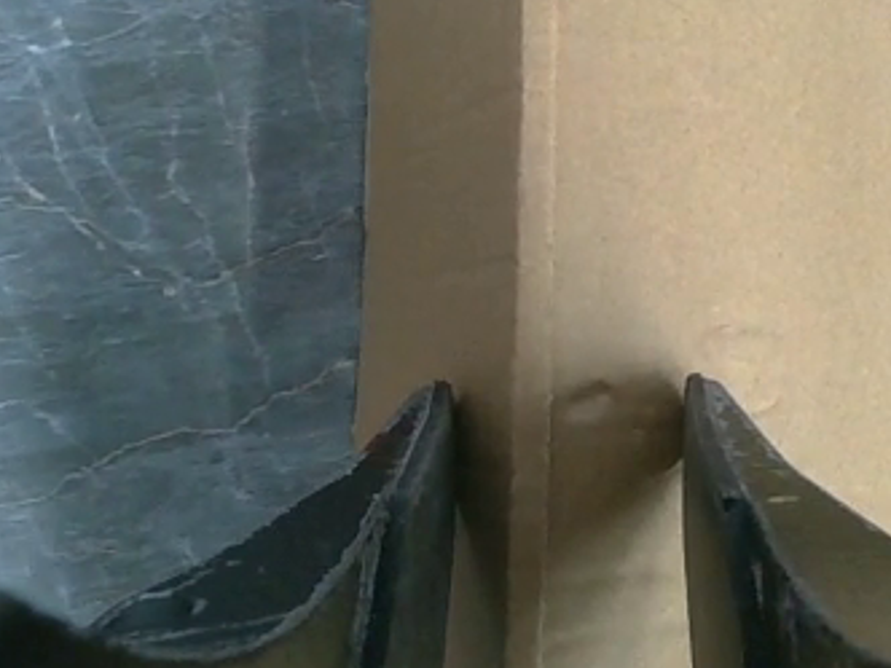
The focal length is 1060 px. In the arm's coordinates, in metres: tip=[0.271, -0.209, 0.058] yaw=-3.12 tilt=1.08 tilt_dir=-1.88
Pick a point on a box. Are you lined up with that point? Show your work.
Box: pixel (817, 76)
Going straight down, the gripper lands at: (572, 411)
Gap right in the image ≈ 0.037 m
Gap up in the image ≈ 0.051 m
Image right, in the arm's axes = (cos(yaw), sin(yaw)) = (cos(-3.12), sin(-3.12)) = (-1.000, -0.022)
Image up, in the arm's axes = (-sin(yaw), cos(yaw)) = (0.022, -1.000)
Move = gap right × image right + gap up × image up = 0.037 × (-1.000, -0.022) + 0.051 × (0.022, -1.000) = (-0.036, -0.052) m
Goal = tip + move = (0.271, -0.209) + (-0.036, -0.052) = (0.235, -0.261) m
Distance to move = √((-0.036)² + (-0.052)²) = 0.063 m
Lined up (within 0.02 m)? 0.063 ≥ 0.02, so no
